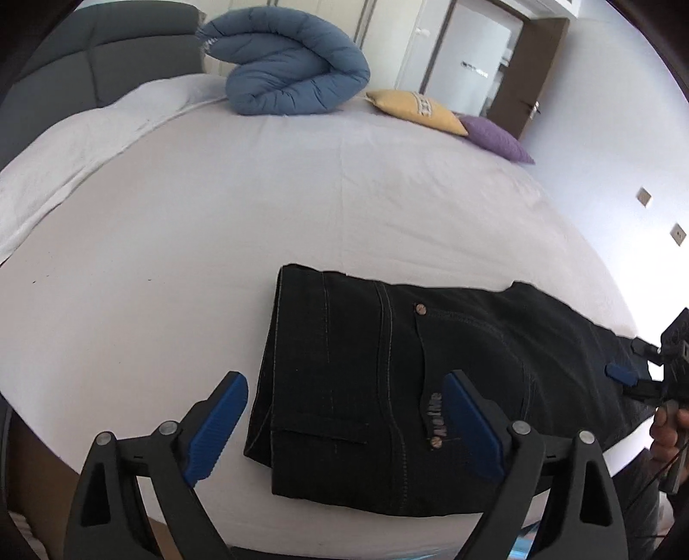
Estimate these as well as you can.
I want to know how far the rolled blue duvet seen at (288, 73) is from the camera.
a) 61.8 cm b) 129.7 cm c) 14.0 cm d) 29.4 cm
a) 61.8 cm
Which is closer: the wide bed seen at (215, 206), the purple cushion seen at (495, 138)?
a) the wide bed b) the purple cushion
a) the wide bed
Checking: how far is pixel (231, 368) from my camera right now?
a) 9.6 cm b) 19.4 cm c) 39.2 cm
b) 19.4 cm
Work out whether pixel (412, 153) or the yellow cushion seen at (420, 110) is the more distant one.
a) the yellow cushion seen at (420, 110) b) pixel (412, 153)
a) the yellow cushion seen at (420, 110)
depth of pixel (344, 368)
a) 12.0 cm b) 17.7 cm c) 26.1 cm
b) 17.7 cm
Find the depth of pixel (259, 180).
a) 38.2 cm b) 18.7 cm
a) 38.2 cm
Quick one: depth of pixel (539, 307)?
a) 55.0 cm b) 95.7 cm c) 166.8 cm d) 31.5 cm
d) 31.5 cm
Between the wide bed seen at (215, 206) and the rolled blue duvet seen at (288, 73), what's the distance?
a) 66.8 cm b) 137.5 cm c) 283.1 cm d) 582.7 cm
a) 66.8 cm
